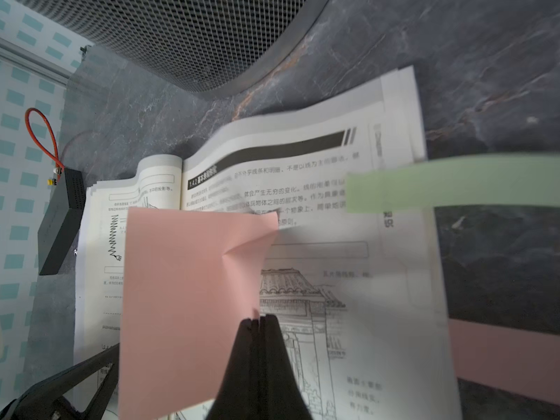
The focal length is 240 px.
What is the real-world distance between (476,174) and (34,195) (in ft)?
2.62

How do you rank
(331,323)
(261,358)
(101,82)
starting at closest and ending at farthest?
(261,358)
(331,323)
(101,82)

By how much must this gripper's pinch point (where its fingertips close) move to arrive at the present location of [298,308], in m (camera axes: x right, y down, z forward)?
(0.019, 0.005, 0.044)

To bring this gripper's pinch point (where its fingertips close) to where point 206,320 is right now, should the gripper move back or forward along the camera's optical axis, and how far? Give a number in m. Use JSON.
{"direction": "forward", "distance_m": 0.020}

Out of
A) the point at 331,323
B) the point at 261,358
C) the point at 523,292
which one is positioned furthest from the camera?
the point at 331,323

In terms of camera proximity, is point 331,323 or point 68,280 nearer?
point 331,323

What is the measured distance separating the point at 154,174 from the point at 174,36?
10.5cm

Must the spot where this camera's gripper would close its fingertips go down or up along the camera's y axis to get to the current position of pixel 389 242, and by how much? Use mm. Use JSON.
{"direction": "up", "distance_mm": 34}

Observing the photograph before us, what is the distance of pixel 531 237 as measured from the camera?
4.11 inches

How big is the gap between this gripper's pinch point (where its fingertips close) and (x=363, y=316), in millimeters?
59

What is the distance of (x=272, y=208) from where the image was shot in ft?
0.50

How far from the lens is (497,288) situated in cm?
10.7

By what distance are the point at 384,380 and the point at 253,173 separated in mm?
127

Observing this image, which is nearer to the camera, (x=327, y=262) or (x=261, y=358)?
(x=261, y=358)

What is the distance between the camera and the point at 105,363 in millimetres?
215

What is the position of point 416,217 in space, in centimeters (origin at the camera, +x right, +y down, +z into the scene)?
(6.4, 0.3, 11.9)

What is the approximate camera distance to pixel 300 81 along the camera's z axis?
0.17 metres

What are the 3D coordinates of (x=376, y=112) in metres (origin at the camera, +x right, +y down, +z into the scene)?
(0.052, -0.050, 0.133)

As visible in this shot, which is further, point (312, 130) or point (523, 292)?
point (312, 130)

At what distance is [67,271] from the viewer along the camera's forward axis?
0.37m

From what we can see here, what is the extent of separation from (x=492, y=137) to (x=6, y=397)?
2.801 feet

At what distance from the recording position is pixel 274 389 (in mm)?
62

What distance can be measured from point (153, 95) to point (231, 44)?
0.614 feet

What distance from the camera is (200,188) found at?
0.19 meters

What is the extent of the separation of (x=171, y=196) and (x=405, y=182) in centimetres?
17.8

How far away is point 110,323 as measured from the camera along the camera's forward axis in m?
0.25

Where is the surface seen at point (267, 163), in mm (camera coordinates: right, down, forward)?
(-9, -29, 158)
